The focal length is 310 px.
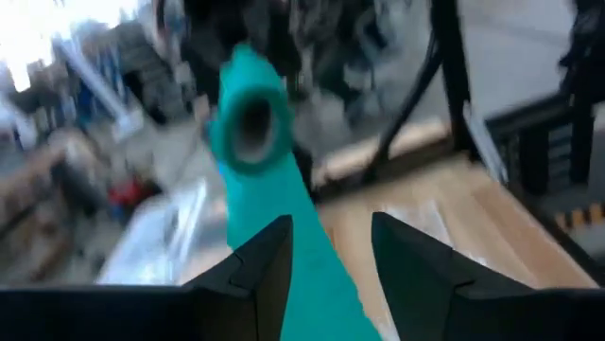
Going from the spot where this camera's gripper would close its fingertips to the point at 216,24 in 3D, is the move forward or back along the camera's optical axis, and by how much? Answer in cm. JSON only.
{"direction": "forward", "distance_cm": 12.1}

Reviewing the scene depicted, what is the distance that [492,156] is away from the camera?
57.1cm

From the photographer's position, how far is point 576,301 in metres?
0.035

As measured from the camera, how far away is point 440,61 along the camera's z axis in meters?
0.542

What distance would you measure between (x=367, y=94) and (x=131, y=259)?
7.846 ft

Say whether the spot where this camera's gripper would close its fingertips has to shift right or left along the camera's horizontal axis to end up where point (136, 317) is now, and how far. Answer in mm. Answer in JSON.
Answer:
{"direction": "left", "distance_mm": 29}

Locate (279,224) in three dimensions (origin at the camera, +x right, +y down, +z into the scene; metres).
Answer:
(-0.007, 0.015, 0.091)

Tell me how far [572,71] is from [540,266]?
0.418 m

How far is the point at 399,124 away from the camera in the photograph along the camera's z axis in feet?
2.021

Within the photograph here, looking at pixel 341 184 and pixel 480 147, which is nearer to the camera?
pixel 480 147

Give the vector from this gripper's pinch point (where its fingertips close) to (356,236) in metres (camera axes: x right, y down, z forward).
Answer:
(0.093, 0.105, 0.492)

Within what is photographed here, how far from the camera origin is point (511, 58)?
255.4cm

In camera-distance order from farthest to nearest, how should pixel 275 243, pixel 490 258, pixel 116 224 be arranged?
1. pixel 116 224
2. pixel 490 258
3. pixel 275 243

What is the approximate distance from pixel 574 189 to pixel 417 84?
0.472 meters

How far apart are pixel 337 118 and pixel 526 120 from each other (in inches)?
94.50

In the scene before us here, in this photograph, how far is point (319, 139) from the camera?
2817 millimetres

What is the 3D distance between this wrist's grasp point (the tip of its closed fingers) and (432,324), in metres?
0.048

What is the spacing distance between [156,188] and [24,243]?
0.944m

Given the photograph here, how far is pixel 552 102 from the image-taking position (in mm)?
639

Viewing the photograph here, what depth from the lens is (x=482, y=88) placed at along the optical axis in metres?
2.399

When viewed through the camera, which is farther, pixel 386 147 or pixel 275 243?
pixel 386 147

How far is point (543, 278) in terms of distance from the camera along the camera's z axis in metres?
0.404

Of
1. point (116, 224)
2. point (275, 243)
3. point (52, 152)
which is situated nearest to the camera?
point (275, 243)

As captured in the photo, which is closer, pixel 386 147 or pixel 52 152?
pixel 386 147

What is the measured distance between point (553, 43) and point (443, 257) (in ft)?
10.785

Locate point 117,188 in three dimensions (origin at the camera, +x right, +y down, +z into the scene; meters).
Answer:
(-1.703, 0.136, 2.771)

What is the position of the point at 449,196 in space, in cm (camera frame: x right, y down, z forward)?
(27.7, 4.5, 58.3)
